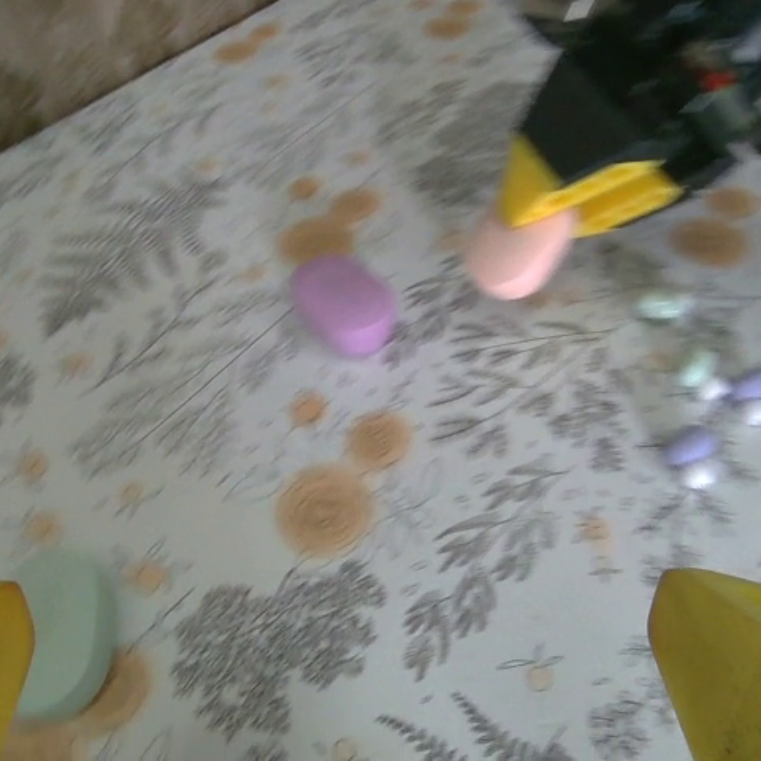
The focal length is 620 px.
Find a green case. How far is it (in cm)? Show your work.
Position in the image: (65, 630)
Endpoints: (66, 549), (68, 717)
Apparent span = √((68 − 66)² + (717 − 549)²) = 168 px
Actual span ≈ 5.9 cm
Distance = focal length × actual span / apparent span = 620 × 5.9 / 168 = 21.8 cm
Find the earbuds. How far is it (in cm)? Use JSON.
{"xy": [753, 386], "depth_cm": 27.0}
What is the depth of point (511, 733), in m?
0.21
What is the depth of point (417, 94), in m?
0.46
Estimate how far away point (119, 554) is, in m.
0.27
